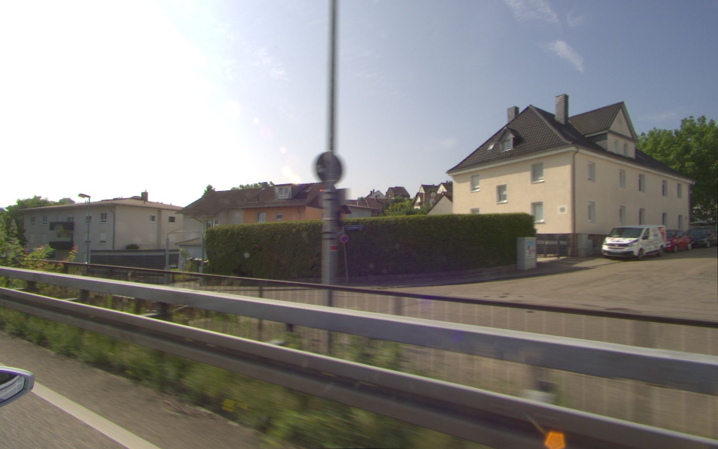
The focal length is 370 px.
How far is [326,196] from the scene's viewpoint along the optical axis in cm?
464

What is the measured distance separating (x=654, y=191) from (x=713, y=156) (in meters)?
20.4

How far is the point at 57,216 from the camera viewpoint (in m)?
55.2

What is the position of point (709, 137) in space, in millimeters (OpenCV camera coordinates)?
(40627, -10456, 42652)

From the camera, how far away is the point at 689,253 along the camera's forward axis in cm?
2480

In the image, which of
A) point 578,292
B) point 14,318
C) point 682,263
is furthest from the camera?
point 682,263

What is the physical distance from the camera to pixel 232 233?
21.7 m

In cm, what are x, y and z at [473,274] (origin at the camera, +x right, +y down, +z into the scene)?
(586, 213, 1879)

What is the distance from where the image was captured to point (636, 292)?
11397mm

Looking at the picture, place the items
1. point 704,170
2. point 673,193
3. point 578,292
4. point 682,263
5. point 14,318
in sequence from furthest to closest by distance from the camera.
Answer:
point 704,170, point 673,193, point 682,263, point 578,292, point 14,318

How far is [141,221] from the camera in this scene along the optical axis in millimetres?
51561

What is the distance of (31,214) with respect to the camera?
58470 millimetres

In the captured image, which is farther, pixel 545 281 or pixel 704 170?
pixel 704 170

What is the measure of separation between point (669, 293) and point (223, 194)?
46187mm

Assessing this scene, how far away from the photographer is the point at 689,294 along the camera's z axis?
35.7ft

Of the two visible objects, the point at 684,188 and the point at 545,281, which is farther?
the point at 684,188

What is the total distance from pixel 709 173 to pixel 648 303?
46.0 m

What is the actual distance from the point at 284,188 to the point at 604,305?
34715 millimetres

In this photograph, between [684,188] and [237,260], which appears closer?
[237,260]

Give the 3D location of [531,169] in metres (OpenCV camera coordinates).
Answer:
(12.47, -4.29, 26.55)

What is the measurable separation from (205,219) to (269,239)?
2567cm

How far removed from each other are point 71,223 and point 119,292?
60975 millimetres

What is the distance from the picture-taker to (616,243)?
21846mm
